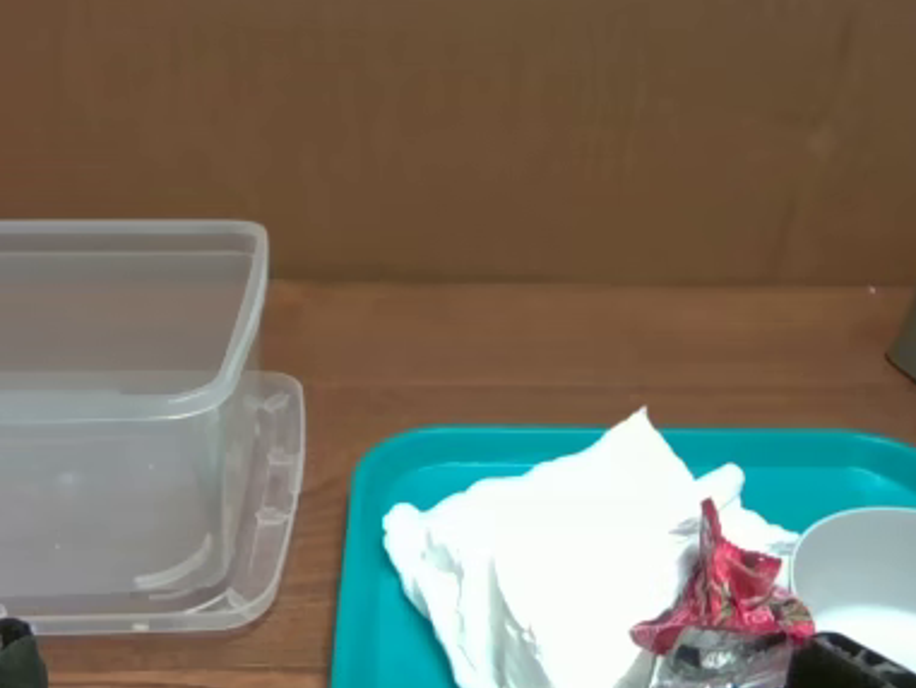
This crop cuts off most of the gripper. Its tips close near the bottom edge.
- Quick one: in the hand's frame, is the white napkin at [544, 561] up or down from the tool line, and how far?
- It's 128 millimetres down.
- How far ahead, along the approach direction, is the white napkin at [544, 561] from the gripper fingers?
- Around 180 millimetres forward.
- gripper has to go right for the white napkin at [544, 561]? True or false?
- true
